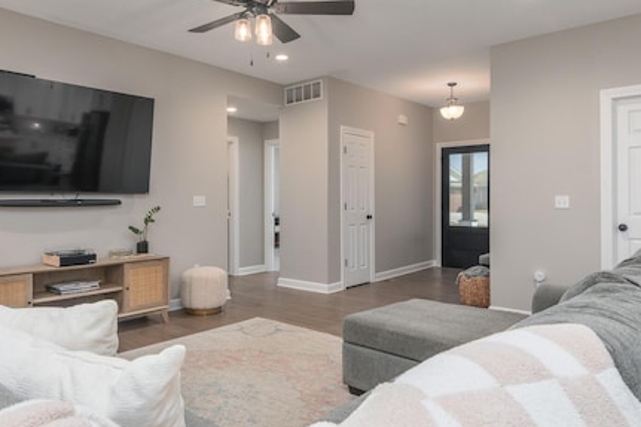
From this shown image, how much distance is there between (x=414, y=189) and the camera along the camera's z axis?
23.3 ft

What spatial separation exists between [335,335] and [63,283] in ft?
7.55

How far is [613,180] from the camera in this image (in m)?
3.91

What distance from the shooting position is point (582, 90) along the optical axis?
13.1 feet

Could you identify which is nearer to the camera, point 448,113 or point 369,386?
point 369,386

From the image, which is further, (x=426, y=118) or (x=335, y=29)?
(x=426, y=118)

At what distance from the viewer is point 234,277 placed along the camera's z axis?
659 cm

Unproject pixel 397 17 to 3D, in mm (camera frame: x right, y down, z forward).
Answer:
(629, -1608, 3663)

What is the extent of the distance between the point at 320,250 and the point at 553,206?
257cm

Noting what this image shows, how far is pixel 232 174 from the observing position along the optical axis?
6782mm

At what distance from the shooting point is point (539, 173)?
4.23m

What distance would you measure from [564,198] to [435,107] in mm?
3686

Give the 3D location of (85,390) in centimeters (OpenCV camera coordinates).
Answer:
(-41, 30, 79)

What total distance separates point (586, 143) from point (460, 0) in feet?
5.54

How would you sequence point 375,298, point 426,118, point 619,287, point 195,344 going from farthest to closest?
point 426,118
point 375,298
point 195,344
point 619,287

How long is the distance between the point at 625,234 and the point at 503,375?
397 centimetres

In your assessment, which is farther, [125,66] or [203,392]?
[125,66]

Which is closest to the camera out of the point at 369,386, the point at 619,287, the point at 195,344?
the point at 619,287

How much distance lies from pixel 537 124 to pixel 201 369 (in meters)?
3.52

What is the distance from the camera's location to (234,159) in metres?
6.77

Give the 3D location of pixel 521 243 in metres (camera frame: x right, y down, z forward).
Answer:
(1.85, 0.26, 4.35)

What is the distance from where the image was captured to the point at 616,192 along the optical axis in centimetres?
393

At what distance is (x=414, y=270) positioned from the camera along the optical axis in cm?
715
